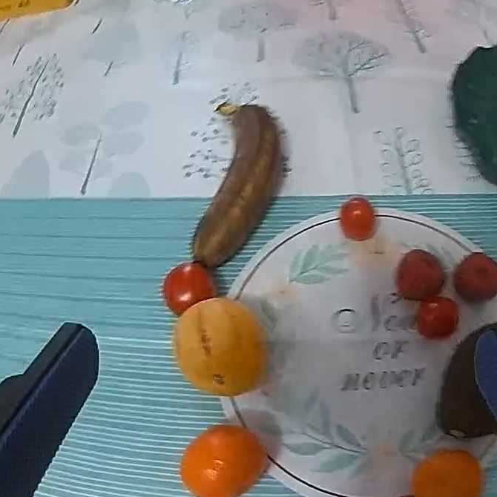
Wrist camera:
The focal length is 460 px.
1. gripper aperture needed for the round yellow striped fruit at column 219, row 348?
5 centimeters.
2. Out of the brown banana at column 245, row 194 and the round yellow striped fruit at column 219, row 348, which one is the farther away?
The brown banana.
